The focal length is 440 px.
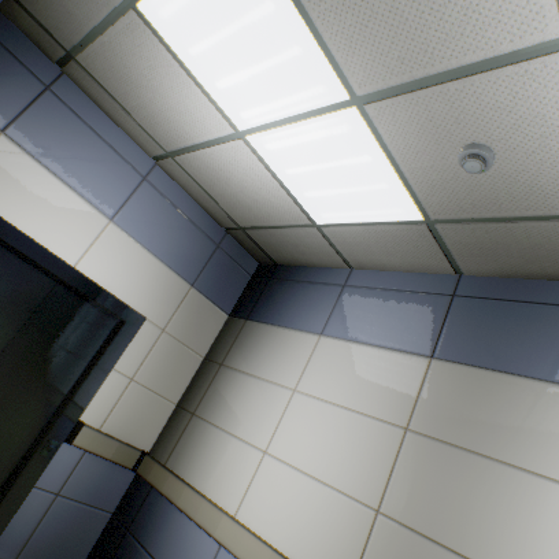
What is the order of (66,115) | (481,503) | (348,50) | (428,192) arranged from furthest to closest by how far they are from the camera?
(66,115) > (428,192) > (481,503) > (348,50)

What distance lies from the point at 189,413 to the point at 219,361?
0.53 m

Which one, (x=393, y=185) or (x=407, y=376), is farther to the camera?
(x=407, y=376)

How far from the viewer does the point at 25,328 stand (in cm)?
348

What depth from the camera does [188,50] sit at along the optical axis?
99.5 inches

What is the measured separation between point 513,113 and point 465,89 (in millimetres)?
237

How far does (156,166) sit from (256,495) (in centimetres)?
284

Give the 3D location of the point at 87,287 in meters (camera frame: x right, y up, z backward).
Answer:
(-1.57, -0.05, -3.63)

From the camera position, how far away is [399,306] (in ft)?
11.1

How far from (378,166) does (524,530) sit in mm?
2033

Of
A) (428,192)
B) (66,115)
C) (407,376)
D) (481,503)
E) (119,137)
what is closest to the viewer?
(481,503)

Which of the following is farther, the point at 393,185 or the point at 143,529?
the point at 143,529

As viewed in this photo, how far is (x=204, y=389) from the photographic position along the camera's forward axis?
4190 mm

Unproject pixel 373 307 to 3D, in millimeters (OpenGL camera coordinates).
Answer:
(760, -218, -3533)

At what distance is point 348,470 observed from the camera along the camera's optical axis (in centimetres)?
288

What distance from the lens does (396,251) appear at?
3.34 metres

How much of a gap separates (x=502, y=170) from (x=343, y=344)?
180 centimetres

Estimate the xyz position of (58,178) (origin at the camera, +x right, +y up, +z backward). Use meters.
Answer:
(-1.74, 0.80, -3.45)

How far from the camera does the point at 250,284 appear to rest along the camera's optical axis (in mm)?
4762

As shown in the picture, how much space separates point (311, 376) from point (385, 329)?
0.69 meters

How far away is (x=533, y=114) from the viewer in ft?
6.11

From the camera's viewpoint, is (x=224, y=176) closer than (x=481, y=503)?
No

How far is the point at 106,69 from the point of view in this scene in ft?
10.1
